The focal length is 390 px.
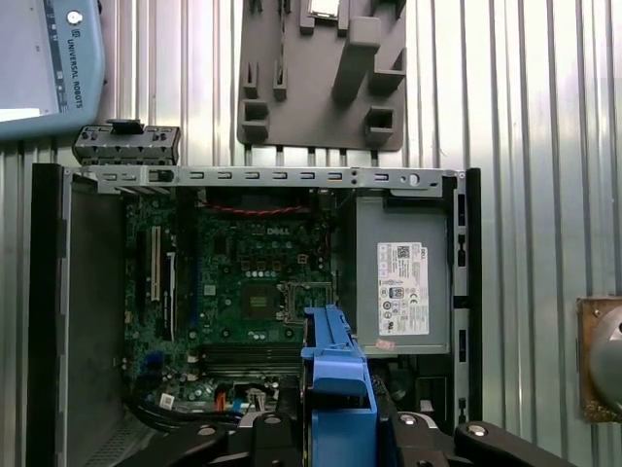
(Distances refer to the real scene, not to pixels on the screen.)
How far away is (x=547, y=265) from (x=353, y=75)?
1.127 feet

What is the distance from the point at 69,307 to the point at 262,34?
1.242 ft

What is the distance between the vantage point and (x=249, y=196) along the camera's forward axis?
0.32 m

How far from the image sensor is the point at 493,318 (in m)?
0.49

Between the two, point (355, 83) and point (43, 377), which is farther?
point (355, 83)

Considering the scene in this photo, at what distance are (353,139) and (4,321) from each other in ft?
1.57

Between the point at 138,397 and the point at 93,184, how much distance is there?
0.22 meters

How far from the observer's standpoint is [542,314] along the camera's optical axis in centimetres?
48.9

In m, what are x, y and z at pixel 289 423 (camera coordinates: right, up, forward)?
(-0.006, -0.053, 0.109)

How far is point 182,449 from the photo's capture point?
0.10m

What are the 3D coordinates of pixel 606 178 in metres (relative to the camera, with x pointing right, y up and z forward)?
(0.389, 0.078, 0.501)

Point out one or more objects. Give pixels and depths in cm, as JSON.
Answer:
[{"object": "grey power-supply box", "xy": [403, 286], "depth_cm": 32.4}]

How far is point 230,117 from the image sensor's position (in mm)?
478

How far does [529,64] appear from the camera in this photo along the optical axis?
501 millimetres

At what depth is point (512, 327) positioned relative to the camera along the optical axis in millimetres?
487

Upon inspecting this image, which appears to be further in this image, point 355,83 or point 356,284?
point 355,83

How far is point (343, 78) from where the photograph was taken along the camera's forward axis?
426 millimetres

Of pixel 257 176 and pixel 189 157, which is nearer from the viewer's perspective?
pixel 257 176
